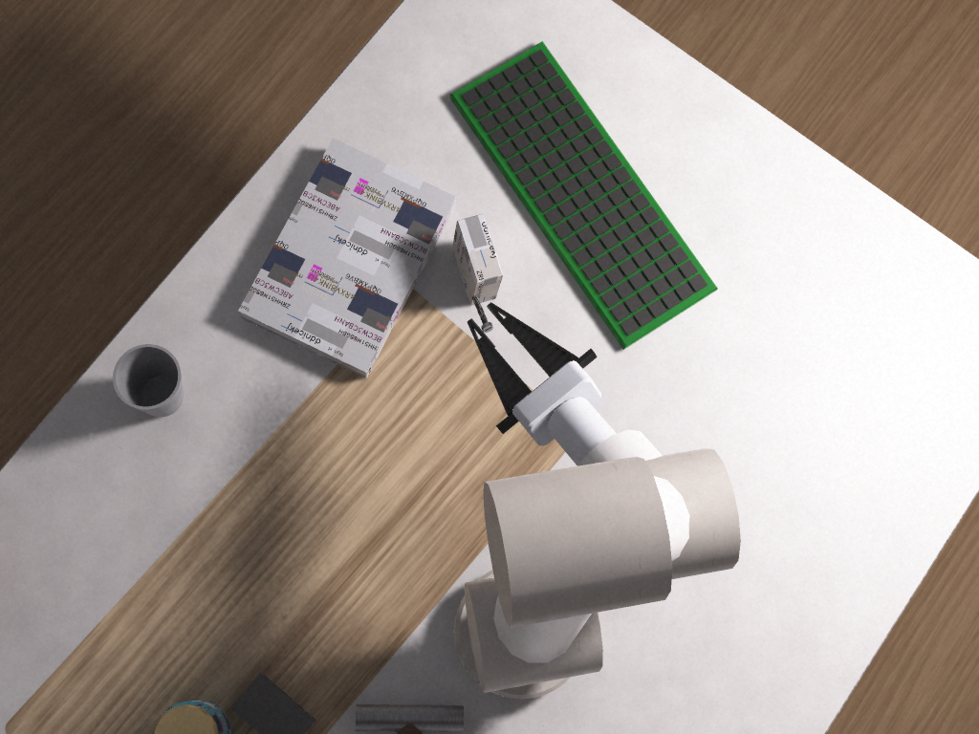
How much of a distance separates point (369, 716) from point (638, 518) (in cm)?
54.2

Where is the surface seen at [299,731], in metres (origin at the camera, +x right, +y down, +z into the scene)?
(-0.192, 0.369, 1.315)

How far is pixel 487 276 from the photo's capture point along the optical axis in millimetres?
1374

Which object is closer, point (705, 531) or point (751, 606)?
point (705, 531)

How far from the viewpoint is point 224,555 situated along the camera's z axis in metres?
1.372

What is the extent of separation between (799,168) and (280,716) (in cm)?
85.1

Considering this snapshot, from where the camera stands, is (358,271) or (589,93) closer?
(358,271)

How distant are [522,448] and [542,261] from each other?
21.7 centimetres

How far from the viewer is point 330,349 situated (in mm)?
1403

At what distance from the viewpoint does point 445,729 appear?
1.330 metres

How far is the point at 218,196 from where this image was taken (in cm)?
227.8

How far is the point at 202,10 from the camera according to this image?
235.6cm

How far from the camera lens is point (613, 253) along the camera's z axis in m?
1.469

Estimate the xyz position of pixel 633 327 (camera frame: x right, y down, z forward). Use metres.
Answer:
(0.161, -0.044, 1.451)

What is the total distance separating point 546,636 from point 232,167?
1.429m

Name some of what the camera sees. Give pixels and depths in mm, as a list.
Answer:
- book [348,258]: 1429 mm
- box [477,259]: 1377 mm

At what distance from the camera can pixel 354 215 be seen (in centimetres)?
144.1

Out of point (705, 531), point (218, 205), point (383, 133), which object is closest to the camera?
point (705, 531)
